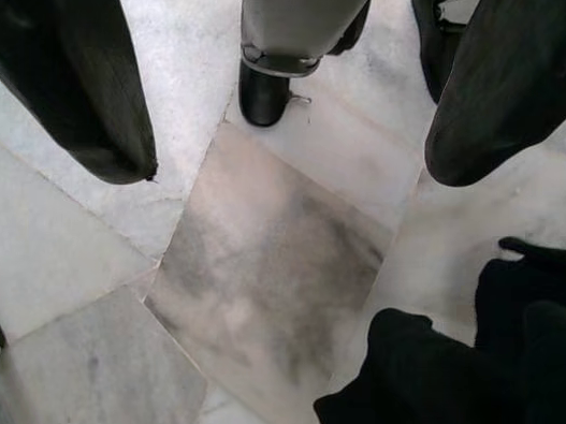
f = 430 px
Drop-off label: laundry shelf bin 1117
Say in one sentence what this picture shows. A gripper's dark fingers hang over a pale, grey-veined marble tile floor, with a bulky black item that looks like cloth at the lower right.
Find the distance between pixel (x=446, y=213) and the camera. It's 623 mm away.
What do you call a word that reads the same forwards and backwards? A palindrome.
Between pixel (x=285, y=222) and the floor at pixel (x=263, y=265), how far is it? About 67 mm, straight-line.
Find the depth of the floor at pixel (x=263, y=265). Estimated at 604 mm.
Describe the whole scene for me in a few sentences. The camera looks down at a floor of pale marble-like tiles with grey and brownish veining and thin seams between them. Dark gripper fingers come in from the top left and top right, with a grey and black part between them at the top. A dark, bulky shape that looks like fabric fills the lower right corner.
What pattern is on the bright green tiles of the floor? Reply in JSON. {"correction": "The floor tiles are not bright green; they are whitish, grey and brownish.", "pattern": "marble-like veining"}
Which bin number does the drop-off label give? The drop-off label gives bin 1117.
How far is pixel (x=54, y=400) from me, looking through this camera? Approximately 584 mm.
